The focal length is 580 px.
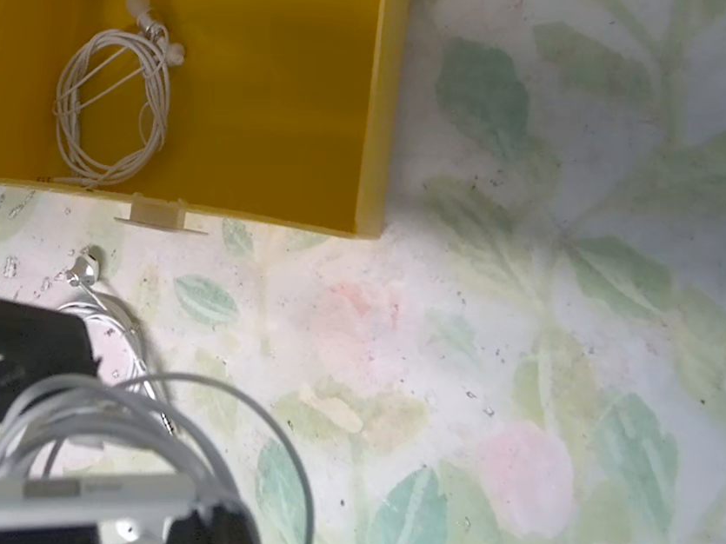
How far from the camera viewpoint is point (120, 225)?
0.931 ft

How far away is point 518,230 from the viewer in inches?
10.07

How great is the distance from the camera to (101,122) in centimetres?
28.0

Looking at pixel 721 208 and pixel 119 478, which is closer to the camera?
pixel 119 478

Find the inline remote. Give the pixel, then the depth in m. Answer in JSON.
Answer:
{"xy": [67, 500], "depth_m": 0.079}

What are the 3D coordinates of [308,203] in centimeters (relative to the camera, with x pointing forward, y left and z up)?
(26.6, 2.6, 2.9)

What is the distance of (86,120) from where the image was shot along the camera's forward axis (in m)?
0.281

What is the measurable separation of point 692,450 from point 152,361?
0.212m

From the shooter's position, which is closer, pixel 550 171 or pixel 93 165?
pixel 550 171

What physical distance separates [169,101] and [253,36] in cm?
5.1

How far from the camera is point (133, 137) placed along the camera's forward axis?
277 mm

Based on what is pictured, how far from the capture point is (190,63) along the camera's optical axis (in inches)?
10.75

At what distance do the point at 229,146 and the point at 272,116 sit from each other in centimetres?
2.5

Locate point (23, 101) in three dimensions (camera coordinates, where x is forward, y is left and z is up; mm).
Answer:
(254, 167, 78)

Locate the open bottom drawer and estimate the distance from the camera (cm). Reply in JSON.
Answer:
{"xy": [383, 43], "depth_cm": 20.8}

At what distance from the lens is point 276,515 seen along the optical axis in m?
0.271

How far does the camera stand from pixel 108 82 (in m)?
0.278

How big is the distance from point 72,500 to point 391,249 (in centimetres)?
19.5

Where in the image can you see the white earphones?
(148, 431)

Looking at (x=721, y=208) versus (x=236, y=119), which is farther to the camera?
(x=236, y=119)
